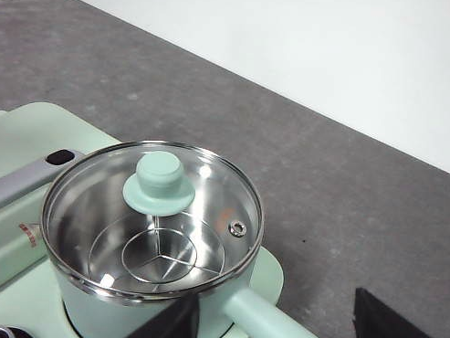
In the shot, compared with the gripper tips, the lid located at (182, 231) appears higher.
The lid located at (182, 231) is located 226 mm from the end effector's fingertips.
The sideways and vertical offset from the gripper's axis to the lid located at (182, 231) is 77 mm to the left and 69 mm down.
